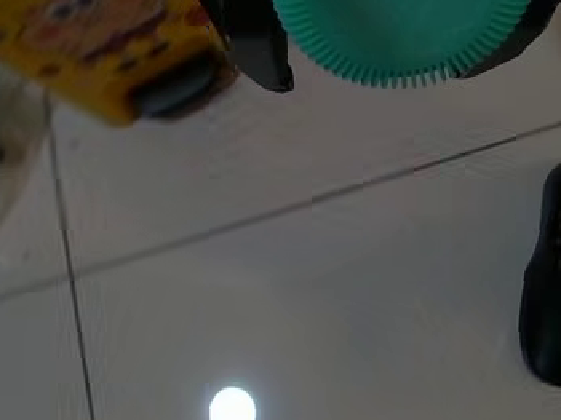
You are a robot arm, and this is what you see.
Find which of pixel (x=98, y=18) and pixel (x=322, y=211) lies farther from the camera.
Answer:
Pixel (x=322, y=211)
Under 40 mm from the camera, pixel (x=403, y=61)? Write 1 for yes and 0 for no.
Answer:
0
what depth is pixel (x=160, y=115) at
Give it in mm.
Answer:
572 mm
